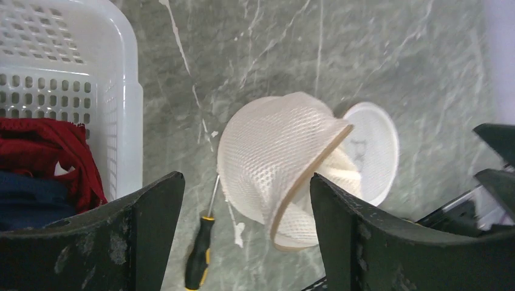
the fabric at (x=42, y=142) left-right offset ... 17 centimetres to the left
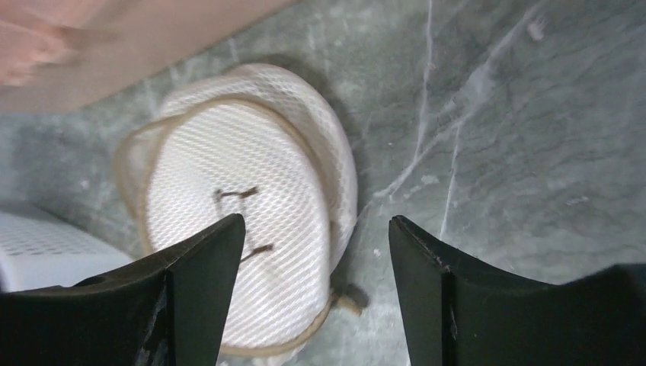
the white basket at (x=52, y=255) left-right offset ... 22 centimetres to the left
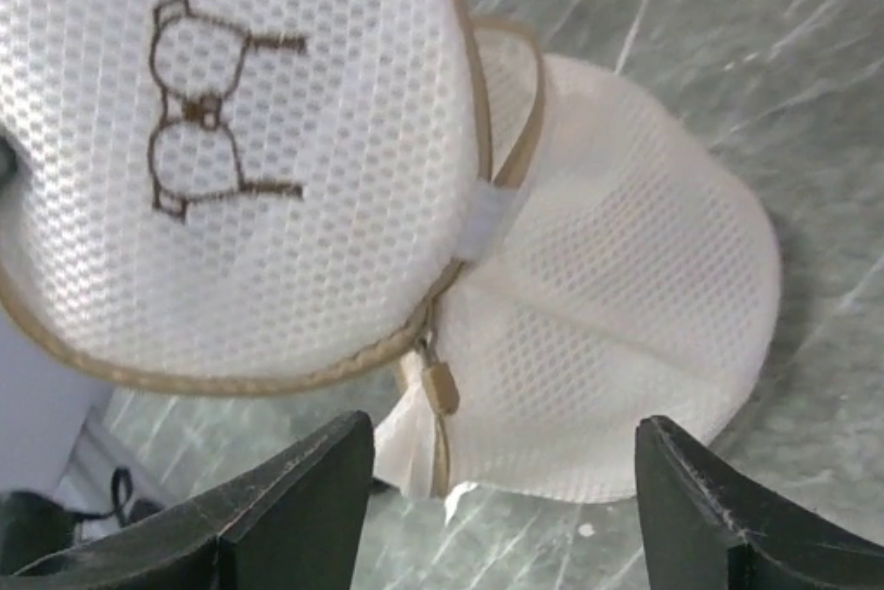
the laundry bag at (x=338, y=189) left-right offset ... 5 centimetres to the left
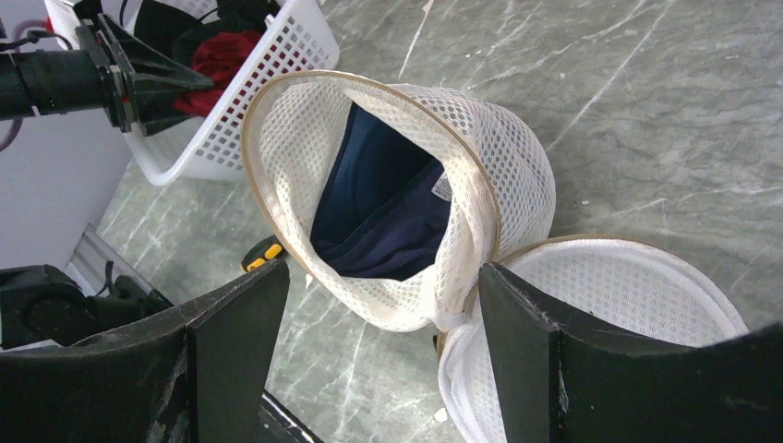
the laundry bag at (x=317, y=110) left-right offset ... 5 centimetres to the left
